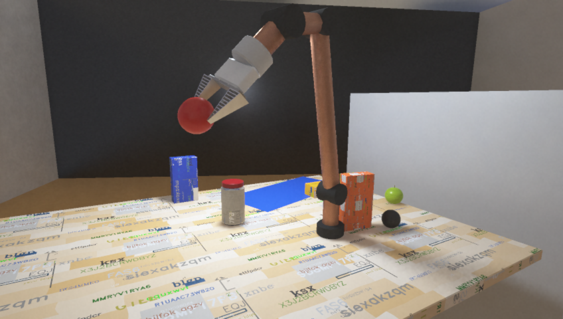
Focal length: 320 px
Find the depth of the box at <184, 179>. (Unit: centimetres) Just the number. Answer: 120.8
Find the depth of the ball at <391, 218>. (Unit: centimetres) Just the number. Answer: 96.7
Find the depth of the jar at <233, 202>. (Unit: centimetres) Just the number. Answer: 98.0
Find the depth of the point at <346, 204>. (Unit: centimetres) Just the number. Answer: 94.9
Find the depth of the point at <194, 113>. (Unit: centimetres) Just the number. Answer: 56.5
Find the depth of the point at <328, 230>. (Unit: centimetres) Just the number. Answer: 90.2
